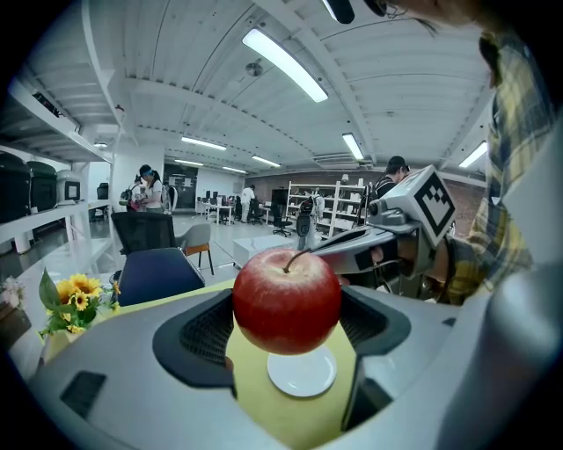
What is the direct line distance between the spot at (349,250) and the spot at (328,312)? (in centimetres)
8.5 cm
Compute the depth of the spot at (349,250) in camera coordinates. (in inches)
5.2 in
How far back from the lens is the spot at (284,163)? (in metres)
5.251 m
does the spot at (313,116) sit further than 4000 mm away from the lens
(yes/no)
No
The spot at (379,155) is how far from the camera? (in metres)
3.148 m
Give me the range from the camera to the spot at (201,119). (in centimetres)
236.8 cm
